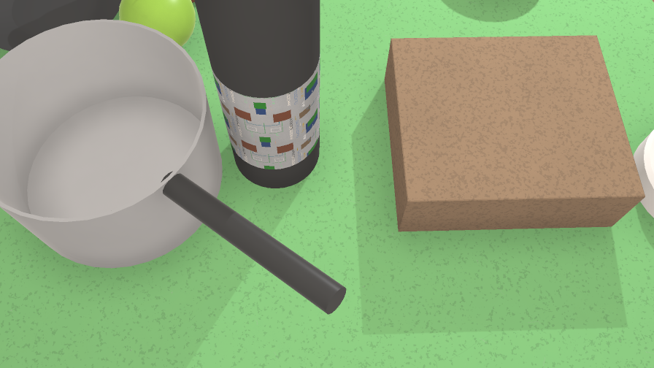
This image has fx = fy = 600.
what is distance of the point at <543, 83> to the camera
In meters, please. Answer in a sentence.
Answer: Looking through the camera, the point at <543, 83> is about 0.574 metres away.
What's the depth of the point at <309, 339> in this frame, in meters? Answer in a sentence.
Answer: The camera sees the point at <309, 339> at a depth of 0.528 metres.
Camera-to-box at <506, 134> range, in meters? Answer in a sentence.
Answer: In this image, the depth of the box at <506, 134> is roughly 0.547 metres.
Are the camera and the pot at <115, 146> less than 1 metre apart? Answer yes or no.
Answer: yes
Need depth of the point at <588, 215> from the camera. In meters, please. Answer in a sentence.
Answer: The depth of the point at <588, 215> is 0.554 metres.
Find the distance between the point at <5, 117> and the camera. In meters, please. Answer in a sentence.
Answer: The camera sees the point at <5, 117> at a depth of 0.546 metres.
